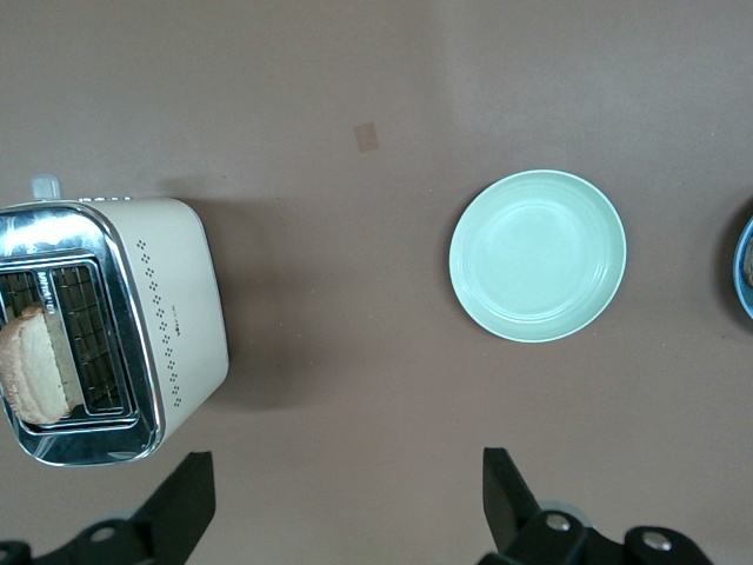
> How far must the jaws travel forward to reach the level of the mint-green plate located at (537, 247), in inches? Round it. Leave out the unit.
15
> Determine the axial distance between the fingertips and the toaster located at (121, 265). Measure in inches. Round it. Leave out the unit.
9
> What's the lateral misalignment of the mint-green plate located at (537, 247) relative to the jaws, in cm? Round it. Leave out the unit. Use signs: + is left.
-19
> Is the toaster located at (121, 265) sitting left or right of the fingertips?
left
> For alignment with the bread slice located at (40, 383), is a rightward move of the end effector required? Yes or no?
No
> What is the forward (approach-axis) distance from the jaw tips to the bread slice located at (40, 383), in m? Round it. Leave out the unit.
0.22
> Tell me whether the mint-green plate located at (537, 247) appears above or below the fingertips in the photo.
Above
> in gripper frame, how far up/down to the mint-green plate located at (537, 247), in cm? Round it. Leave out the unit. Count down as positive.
-8
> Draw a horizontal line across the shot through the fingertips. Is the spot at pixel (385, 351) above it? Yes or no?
Yes
